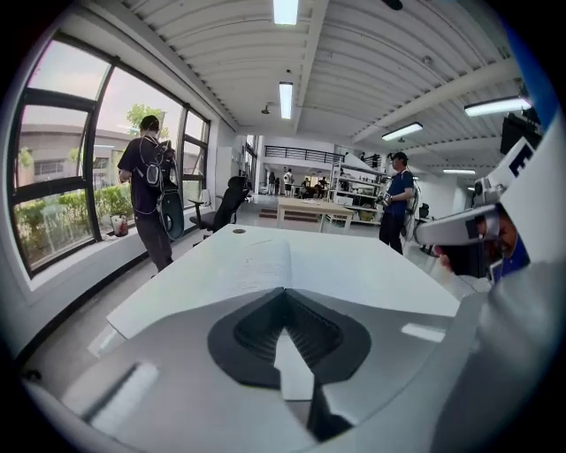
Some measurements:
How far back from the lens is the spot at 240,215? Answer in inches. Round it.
I'd estimate 148 inches.
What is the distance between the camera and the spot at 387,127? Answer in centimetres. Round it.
Roughly 235 centimetres.
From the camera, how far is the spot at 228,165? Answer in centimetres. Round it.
It's 296 centimetres away.
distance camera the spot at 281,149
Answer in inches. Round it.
That's 196 inches.
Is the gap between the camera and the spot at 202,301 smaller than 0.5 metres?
Yes
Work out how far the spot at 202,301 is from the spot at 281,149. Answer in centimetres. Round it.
About 574 centimetres.
